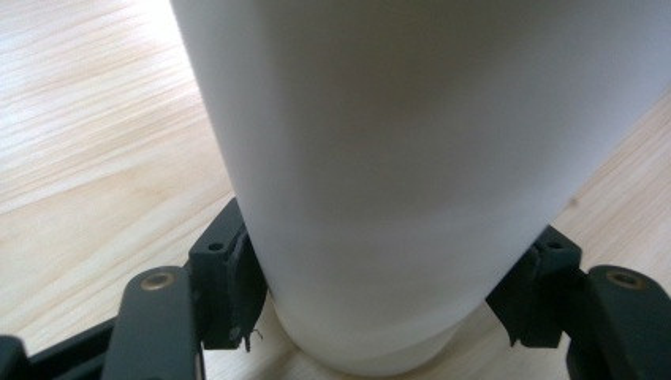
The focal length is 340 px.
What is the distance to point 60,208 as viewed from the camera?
12.4 centimetres

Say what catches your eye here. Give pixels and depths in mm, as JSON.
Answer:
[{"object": "pale wooden table", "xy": [95, 159], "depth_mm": 136}, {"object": "white paper cup", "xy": [410, 159], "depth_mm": 38}]

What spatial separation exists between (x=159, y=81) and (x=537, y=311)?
171 millimetres

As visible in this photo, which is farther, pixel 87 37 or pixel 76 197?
pixel 87 37

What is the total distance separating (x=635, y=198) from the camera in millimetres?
130

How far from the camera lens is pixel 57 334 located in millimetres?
102

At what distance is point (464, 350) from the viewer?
10.1cm

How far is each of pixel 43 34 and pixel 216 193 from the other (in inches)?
5.65

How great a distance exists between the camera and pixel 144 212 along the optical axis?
0.12 metres

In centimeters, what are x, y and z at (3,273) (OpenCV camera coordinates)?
(-10.8, 2.7, 11.1)

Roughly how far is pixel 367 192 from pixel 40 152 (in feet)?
0.51

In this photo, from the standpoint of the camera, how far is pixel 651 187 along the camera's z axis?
0.13m

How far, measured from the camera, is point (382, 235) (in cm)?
4.8

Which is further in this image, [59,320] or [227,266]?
[59,320]

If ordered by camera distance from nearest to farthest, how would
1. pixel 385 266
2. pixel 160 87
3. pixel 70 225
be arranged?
pixel 385 266, pixel 70 225, pixel 160 87

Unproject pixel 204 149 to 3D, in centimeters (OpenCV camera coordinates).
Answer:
(-5.3, -1.7, 13.9)

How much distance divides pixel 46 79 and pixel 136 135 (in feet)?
0.20

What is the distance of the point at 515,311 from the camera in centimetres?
7.4
